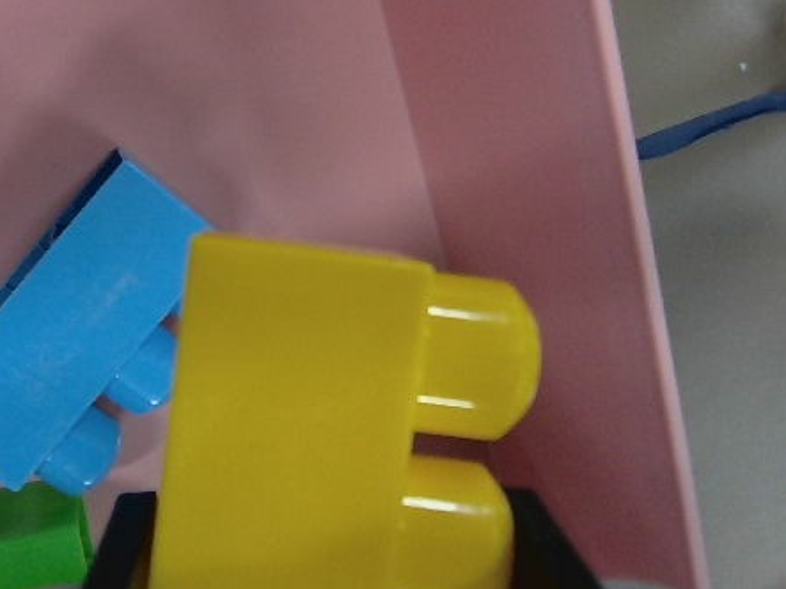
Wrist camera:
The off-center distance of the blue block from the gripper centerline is 0.069 m left.
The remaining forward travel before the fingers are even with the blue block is 0.073 m.
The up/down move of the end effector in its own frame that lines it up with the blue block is 0.018 m up.
